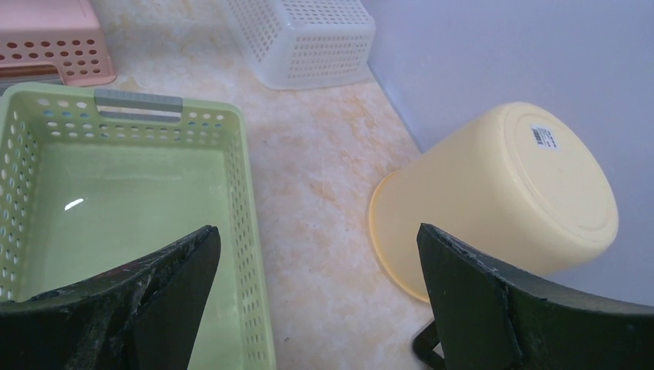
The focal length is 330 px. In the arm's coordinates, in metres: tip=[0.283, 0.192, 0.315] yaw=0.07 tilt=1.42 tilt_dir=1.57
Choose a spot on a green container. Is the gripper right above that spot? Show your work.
Green container: pixel (126, 175)
Going straight down, the gripper lands at: (207, 323)
Error right in the picture ≈ -0.129 m
Error up in the picture ≈ 0.163 m
Picture right, in the arm's axes = (cos(yaw), sin(yaw)) = (cos(0.07), sin(0.07)) = (0.998, 0.070)
Picture up, in the arm's axes = (-sin(yaw), cos(yaw)) = (-0.070, 0.998)
Move = error right × picture right + error up × picture up = -0.129 × (0.998, 0.070) + 0.163 × (-0.070, 0.998) = (-0.140, 0.154) m
New position = tip + move = (0.283, 0.192) + (-0.140, 0.154) = (0.143, 0.346) m
Distance to move = √((-0.140)² + 0.154²) = 0.208 m
Lined up (within 0.02 m)? 0.208 ≥ 0.02, so no
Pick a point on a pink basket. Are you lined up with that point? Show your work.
Pink basket: pixel (51, 30)
Going straight down, the gripper lands at: (207, 323)
Error right in the picture ≈ -0.235 m
Error up in the picture ≈ 0.282 m
Picture right, in the arm's axes = (cos(yaw), sin(yaw)) = (cos(0.07), sin(0.07)) = (0.998, 0.070)
Picture up, in the arm's axes = (-sin(yaw), cos(yaw)) = (-0.070, 0.998)
Move = error right × picture right + error up × picture up = -0.235 × (0.998, 0.070) + 0.282 × (-0.070, 0.998) = (-0.254, 0.265) m
New position = tip + move = (0.283, 0.192) + (-0.254, 0.265) = (0.029, 0.457) m
Distance to move = √((-0.254)² + 0.265²) = 0.367 m
Lined up (within 0.02 m)? 0.367 ≥ 0.02, so no
